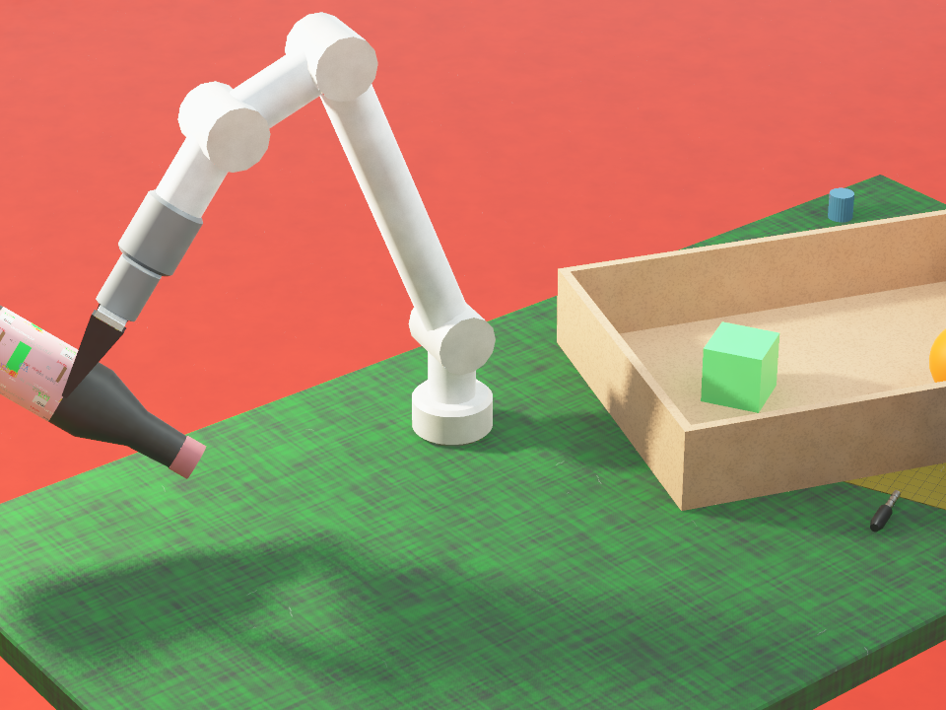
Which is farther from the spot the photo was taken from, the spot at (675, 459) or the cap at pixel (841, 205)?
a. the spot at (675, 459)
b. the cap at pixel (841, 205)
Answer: b
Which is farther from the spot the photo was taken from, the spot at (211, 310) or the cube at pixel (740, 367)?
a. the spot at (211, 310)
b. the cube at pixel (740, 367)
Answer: a
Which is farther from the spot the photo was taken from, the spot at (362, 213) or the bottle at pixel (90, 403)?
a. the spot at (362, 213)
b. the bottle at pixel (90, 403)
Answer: a
